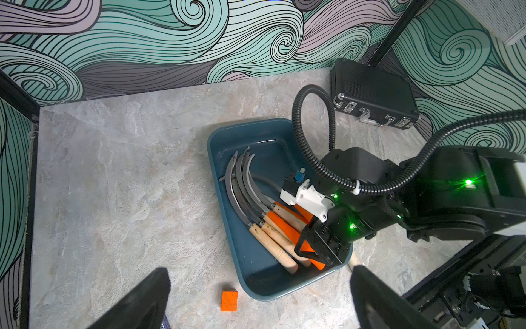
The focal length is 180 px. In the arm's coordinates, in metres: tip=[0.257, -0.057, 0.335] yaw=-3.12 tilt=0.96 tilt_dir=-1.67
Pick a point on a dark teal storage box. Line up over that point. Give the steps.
Dark teal storage box: pixel (225, 217)
Where the gripper would land: (234, 270)
Gap right in the picture ≈ -0.024 m
Gap up in the picture ≈ 0.086 m
Picture right, in the arm's axes = (cos(yaw), sin(yaw)) = (cos(-3.12), sin(-3.12)) = (-1.000, -0.022)
Picture up, in the arm's axes = (-sin(yaw), cos(yaw)) = (0.022, -1.000)
Move = gap right × picture right + gap up × picture up = -0.024 × (-1.000, -0.022) + 0.086 × (0.022, -1.000) = (0.026, -0.085) m
Target = tip + move = (0.257, -0.057) + (0.026, -0.085) = (0.283, -0.142) m
Distance to move = √(0.026² + (-0.085)²) = 0.089 m
Lined up to begin with (within 0.02 m)? 0.089 ≥ 0.02, so no
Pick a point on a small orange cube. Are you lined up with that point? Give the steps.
Small orange cube: pixel (228, 300)
Where the gripper would land: (234, 270)
Gap right in the picture ≈ -0.007 m
Gap up in the picture ≈ -0.047 m
Picture right, in the arm's axes = (cos(yaw), sin(yaw)) = (cos(-3.12), sin(-3.12)) = (-1.000, -0.022)
Picture up, in the arm's axes = (-sin(yaw), cos(yaw)) = (0.022, -1.000)
Move = gap right × picture right + gap up × picture up = -0.007 × (-1.000, -0.022) + (-0.047) × (0.022, -1.000) = (0.006, 0.047) m
Target = tip + move = (0.257, -0.057) + (0.006, 0.047) = (0.263, -0.010) m
Distance to move = √(0.006² + 0.047²) = 0.047 m
Lined up (within 0.02 m)? 0.047 ≥ 0.02, so no
